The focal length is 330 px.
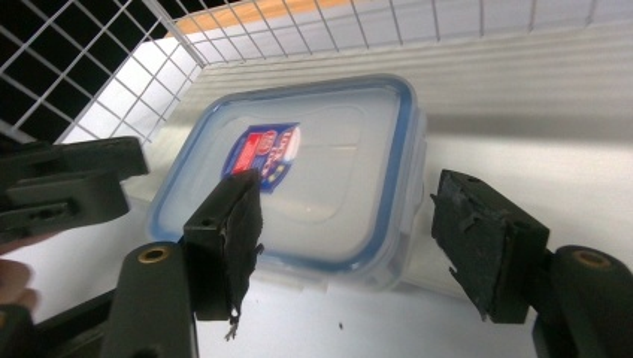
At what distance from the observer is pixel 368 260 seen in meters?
0.09

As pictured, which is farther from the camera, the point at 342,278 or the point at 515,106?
the point at 515,106

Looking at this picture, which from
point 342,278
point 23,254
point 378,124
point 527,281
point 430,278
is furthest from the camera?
point 23,254

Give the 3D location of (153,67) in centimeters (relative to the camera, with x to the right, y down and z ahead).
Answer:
(-22.1, -15.1, 43.9)

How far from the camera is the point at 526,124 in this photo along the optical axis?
0.16 m

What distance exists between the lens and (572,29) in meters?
0.18

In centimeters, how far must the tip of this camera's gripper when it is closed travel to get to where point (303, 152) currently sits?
2.5

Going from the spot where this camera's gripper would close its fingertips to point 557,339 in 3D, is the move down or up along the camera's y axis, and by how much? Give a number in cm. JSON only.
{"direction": "down", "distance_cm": 2.2}

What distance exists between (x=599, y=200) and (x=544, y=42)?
0.331 feet

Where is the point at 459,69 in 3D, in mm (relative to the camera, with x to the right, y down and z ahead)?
(86, -66, 195)

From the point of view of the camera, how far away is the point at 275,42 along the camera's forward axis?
0.969 feet

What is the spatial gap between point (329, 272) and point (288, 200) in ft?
0.11

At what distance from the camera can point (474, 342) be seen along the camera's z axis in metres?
0.13

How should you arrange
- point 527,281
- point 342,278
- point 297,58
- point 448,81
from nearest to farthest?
point 527,281 → point 342,278 → point 448,81 → point 297,58

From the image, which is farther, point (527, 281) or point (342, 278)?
point (342, 278)

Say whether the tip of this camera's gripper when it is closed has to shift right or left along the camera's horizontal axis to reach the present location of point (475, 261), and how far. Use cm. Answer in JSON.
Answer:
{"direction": "right", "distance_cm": 2.9}

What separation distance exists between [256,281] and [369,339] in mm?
74

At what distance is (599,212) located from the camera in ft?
0.41

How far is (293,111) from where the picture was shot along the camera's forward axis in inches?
6.02

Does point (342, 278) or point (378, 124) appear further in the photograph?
point (378, 124)

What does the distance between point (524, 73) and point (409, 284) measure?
129 mm

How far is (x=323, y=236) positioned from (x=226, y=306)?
0.118ft

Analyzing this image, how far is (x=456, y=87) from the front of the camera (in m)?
0.19

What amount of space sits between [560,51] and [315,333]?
0.20 m

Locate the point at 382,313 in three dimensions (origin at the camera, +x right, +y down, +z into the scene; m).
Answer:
(0.032, 0.064, 0.153)

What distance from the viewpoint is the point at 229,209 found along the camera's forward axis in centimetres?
7.1

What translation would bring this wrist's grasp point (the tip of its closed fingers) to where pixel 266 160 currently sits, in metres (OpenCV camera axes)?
(-0.030, -0.014, 0.025)
